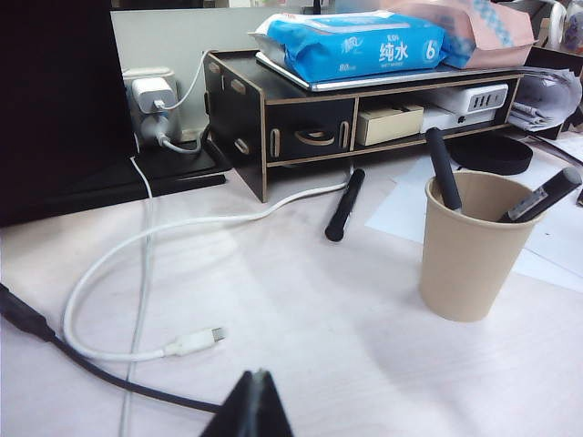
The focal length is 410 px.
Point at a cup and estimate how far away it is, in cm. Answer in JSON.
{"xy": [470, 250], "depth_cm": 26.8}
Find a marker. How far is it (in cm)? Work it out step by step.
Position in the image: (566, 181)
Opposite edges: (534, 191), (547, 209)
Span in pixels = √((547 - 534)² + (209 - 191)²) = 22 px
Physical span ≈ 1.2 cm
Distance = focal length × physical span / span in pixels = 410 × 1.2 / 22 = 22.4 cm
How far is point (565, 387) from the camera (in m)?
0.26
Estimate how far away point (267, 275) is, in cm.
34.2
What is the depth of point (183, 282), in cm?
33.1
